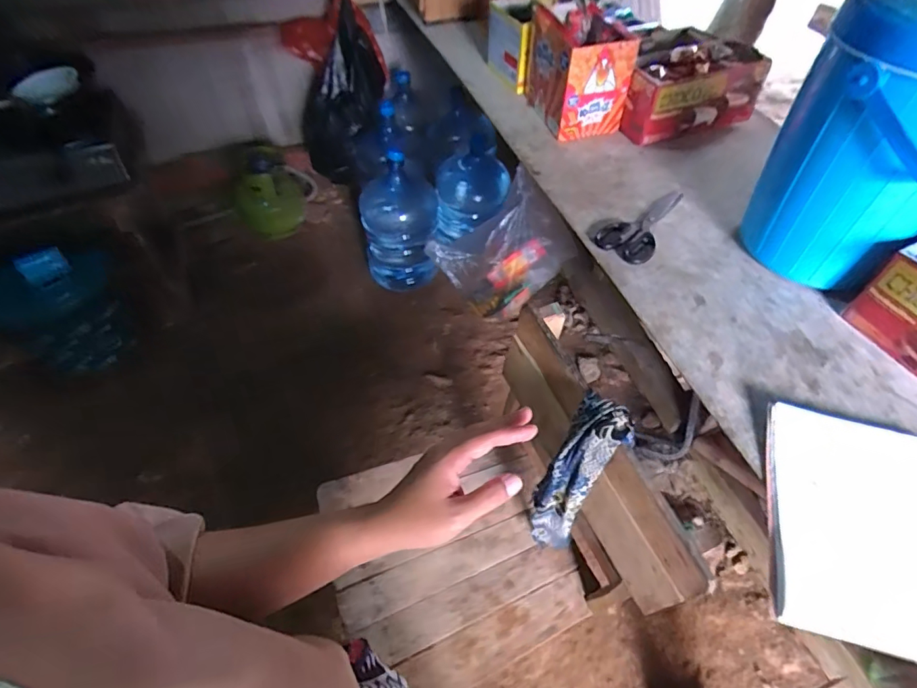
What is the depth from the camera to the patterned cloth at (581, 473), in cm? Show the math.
Opposite edges: (618, 403), (541, 545)
Real size across the line of sight ≈ 22.7 cm
Size in the image = √((618 - 541)² + (545 - 403)²) = 162 px
Focal length ≈ 480 px
Distance from the camera = focal length · real size / size in the image = 480 · 22.7 / 162 = 67.3 cm
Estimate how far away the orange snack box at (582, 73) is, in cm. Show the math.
Opposite edges: (574, 6), (574, 140)
Real size across the line of sight ≈ 24.9 cm
Size in the image = 140 - 6 = 134 px
Distance from the camera = focal length · real size / size in the image = 480 · 24.9 / 134 = 89.2 cm
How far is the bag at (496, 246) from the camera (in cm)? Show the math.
Opposite edges: (459, 292), (554, 210)
Real size across the line of sight ≈ 26.8 cm
Size in the image = √((554 - 459)² + (292 - 210)²) = 125 px
Distance from the camera = focal length · real size / size in the image = 480 · 26.8 / 125 = 102.9 cm
